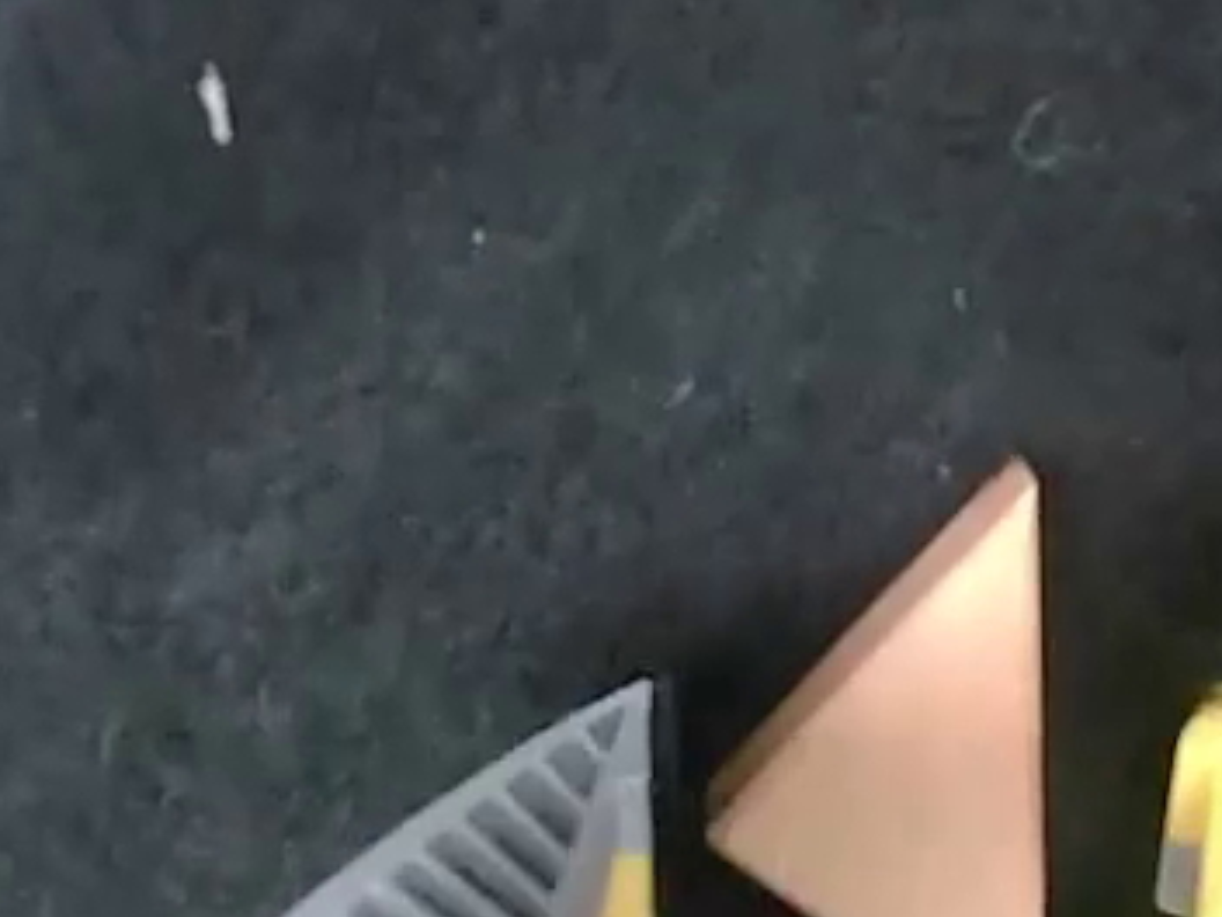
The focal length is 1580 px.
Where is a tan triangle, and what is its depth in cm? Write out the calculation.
Location: (914, 807)
Opposite edges: (715, 777), (1045, 770)
Span in pixels = √((1045 - 715)² + (777 - 770)²) = 330 px
Real span ≈ 2.5 cm
Distance = focal length × real span / span in pixels = 1580 × 2.5 / 330 = 12.0 cm
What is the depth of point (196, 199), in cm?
10.4
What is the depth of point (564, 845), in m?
0.106
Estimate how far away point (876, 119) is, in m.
0.105
